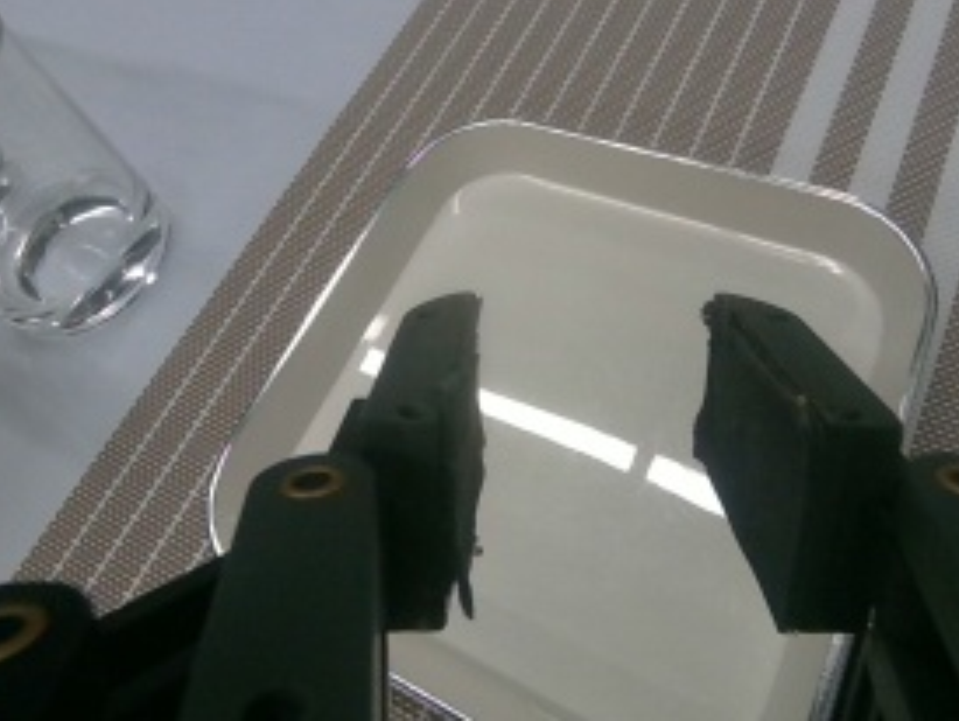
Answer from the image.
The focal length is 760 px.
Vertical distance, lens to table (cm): 19.2
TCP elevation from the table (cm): 9.1
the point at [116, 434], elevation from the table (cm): 0.0
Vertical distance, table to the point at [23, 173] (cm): 6.1
